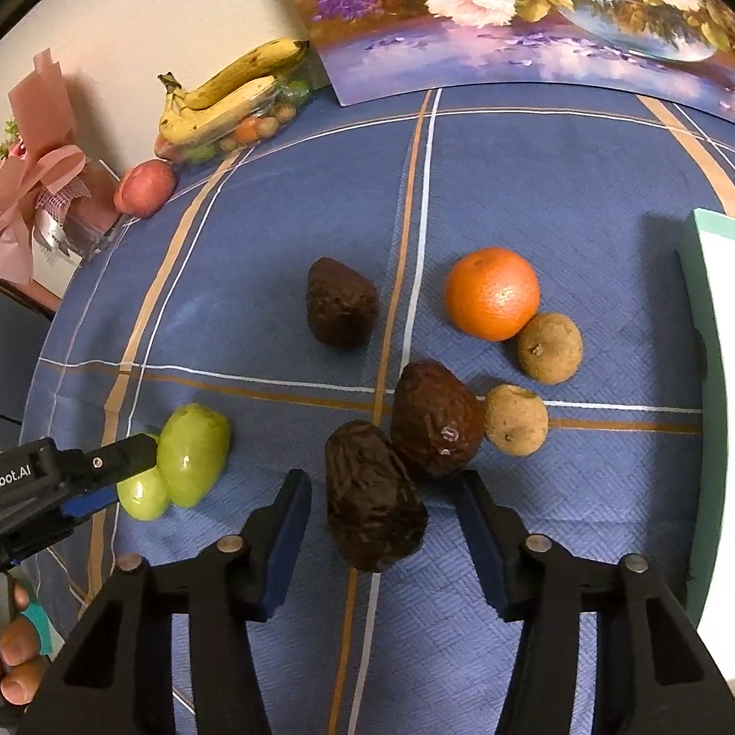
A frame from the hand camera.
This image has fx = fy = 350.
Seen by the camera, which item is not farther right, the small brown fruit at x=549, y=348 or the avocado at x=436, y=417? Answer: the avocado
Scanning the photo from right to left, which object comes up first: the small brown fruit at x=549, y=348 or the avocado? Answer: the small brown fruit
